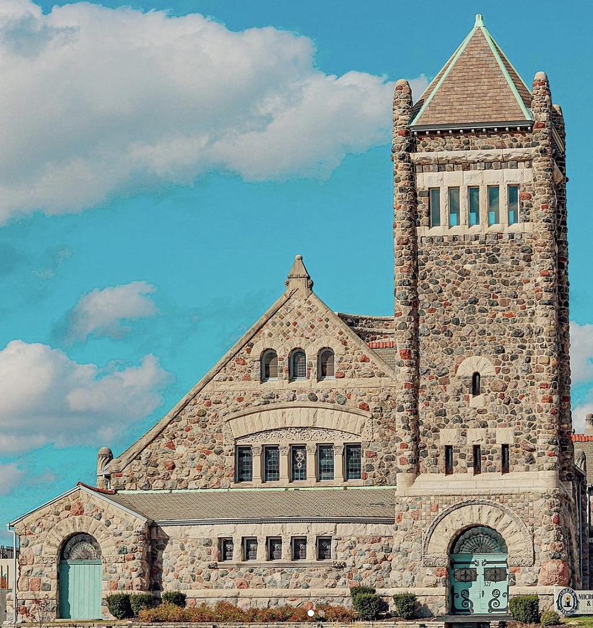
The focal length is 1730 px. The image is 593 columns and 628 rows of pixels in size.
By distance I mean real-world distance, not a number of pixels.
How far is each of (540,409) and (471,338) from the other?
337cm

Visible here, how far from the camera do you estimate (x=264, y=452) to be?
6244cm

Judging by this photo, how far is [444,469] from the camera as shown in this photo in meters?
58.6

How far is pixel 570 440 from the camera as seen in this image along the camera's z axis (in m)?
60.7

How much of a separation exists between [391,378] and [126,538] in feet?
36.0

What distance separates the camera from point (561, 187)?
205 feet

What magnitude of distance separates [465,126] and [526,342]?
25.6ft

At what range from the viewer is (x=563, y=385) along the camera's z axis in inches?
2383

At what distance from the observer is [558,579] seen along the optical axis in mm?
56719

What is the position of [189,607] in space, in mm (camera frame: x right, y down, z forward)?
(-3617, 9928, 58750)

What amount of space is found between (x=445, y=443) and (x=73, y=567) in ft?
44.5

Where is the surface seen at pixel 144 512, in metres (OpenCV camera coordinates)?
(-5.33, 6.97, 60.81)

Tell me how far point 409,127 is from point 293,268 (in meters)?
7.04

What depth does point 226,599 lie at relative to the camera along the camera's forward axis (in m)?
59.1

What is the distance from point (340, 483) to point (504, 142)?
525 inches

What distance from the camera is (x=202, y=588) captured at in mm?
59469

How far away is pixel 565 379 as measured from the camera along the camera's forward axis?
60969mm

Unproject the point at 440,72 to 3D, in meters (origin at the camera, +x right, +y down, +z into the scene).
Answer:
(5.17, -8.63, 62.09)
